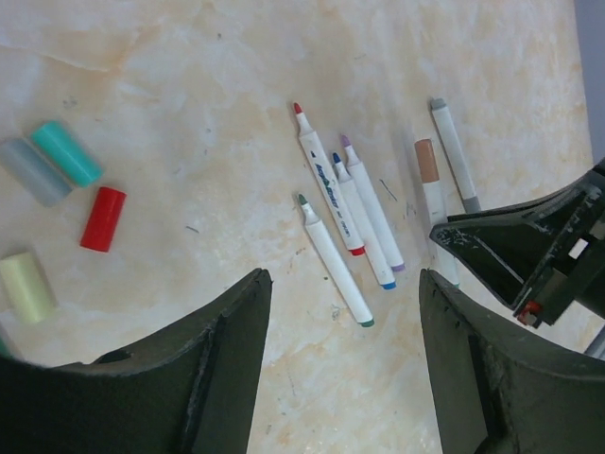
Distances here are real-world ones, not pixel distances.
I'd like to know the distance between pixel (191, 285) and pixel (459, 235). Answer in a sentence. Answer: The distance is about 18.2 cm.
depth from camera for pixel (586, 92)
Answer in a sentence. Answer: It's 49.1 cm away.
In this picture, how far from the camera is pixel (459, 235)? Answer in a sentence. Answer: It's roughly 28.2 cm from the lens.
